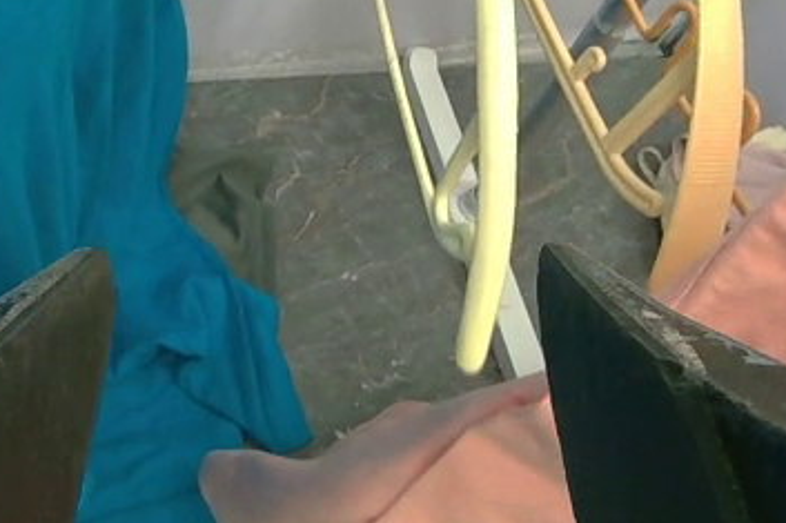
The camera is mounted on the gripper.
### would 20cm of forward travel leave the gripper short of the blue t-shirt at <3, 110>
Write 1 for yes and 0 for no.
0

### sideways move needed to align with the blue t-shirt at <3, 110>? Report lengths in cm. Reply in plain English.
The left/right gap between the gripper fingers and the blue t-shirt at <3, 110> measures 9.9cm left.

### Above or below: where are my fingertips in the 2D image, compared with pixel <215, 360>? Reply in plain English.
The fingertips appear above pixel <215, 360> in the 2D image.

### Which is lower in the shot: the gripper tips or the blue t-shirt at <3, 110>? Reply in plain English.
In the shot, the gripper tips appear lower than the blue t-shirt at <3, 110>.

